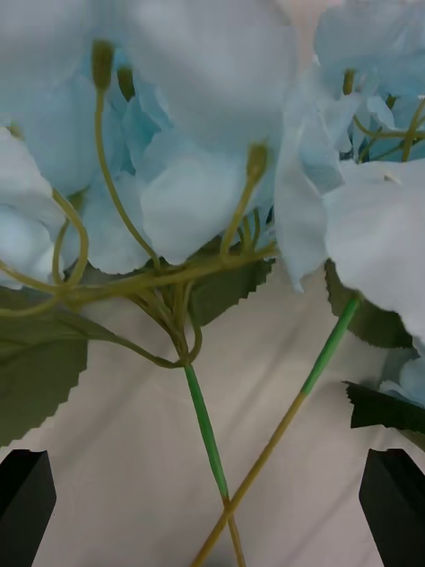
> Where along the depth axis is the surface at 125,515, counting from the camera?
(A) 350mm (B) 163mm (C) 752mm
B
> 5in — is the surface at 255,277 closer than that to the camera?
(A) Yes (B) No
B
